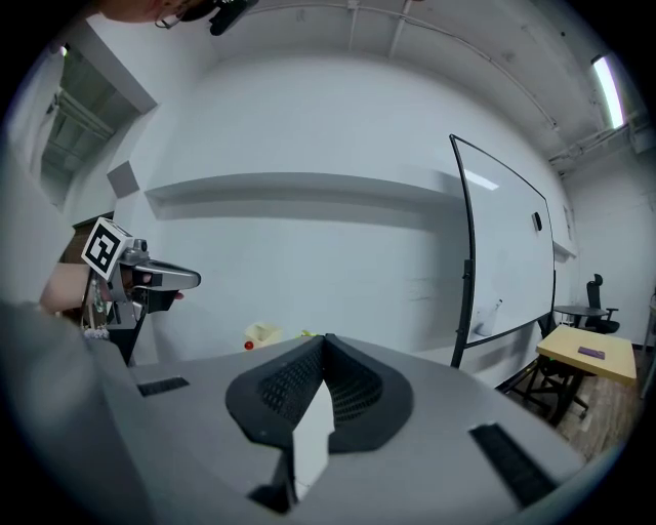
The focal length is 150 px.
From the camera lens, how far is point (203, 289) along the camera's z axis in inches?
26.54

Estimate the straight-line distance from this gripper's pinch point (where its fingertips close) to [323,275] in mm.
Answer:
604

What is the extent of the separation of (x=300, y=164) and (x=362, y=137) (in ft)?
1.077

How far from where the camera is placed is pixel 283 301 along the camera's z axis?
69.5cm

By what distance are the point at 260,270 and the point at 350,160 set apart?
63.8 centimetres

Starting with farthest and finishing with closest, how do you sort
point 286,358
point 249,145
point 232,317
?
point 232,317 → point 249,145 → point 286,358

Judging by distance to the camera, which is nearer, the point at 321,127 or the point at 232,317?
the point at 321,127

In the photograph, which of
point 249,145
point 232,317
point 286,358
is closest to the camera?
point 286,358

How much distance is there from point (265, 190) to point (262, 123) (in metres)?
0.352

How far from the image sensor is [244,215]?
70.3 centimetres

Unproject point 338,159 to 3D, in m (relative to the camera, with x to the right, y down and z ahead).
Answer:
(0.039, -0.429, 0.592)

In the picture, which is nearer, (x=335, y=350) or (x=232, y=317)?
(x=335, y=350)

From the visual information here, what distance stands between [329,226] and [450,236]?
2.281 ft

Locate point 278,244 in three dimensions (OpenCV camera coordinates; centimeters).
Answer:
(-24.1, -7.3, 70.6)

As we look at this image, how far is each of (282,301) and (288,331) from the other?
149 millimetres

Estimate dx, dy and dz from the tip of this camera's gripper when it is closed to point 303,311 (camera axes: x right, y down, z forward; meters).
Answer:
(-0.113, 0.187, 0.591)

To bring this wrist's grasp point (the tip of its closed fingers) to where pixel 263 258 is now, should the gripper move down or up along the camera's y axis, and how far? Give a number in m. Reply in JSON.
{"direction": "up", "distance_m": 0.058}

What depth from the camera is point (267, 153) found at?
1.893 feet

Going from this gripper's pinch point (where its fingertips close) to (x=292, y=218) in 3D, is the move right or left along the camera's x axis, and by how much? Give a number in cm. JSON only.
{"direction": "left", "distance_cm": 16.9}

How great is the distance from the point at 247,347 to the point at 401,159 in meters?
0.992

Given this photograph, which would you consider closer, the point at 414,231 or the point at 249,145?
the point at 249,145

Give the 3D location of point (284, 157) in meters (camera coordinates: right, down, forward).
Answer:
(-0.193, -0.440, 0.580)

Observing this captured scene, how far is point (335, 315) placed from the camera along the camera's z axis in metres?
0.703

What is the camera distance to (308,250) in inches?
28.04

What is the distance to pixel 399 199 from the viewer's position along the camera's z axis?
74.3 cm

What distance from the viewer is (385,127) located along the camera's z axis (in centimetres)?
62.7

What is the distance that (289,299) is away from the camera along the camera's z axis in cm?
69.7
